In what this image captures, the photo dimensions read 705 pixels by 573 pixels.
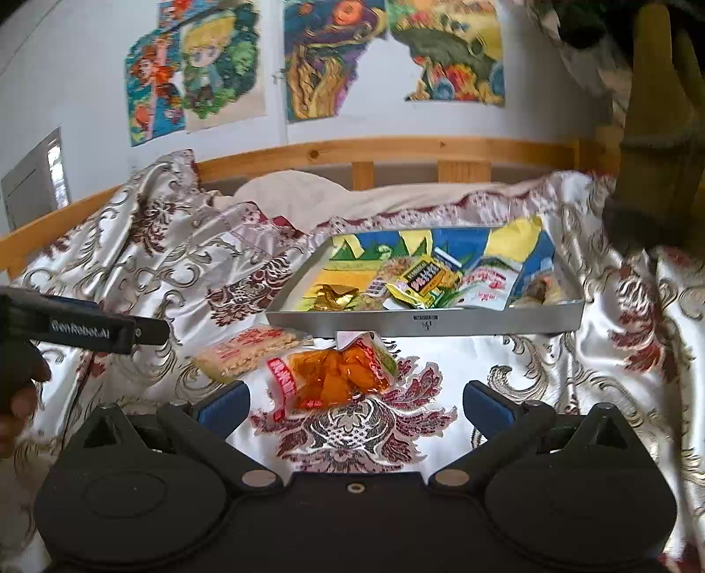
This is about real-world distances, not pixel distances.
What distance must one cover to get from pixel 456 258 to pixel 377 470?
352 mm

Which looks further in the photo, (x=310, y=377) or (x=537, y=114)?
(x=537, y=114)

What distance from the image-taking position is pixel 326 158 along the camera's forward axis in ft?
2.250

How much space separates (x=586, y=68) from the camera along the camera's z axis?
363 millimetres

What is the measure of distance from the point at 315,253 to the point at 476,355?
317 millimetres

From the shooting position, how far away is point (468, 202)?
559 millimetres

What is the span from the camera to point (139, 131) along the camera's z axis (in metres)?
0.757

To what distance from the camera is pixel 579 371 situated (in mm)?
249

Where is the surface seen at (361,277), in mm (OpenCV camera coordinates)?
(6, -40, 482)

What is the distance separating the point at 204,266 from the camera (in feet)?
1.621

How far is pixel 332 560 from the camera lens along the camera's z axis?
0.037 meters

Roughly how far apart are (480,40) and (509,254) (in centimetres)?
53.8

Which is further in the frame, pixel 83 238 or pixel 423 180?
pixel 423 180

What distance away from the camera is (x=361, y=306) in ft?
1.178

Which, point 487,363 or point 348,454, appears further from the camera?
point 487,363

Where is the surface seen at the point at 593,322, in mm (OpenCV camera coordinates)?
(258, 20, 293)

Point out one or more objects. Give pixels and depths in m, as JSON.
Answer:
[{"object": "tray", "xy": [423, 321], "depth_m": 0.320}]

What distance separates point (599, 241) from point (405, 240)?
31.1cm
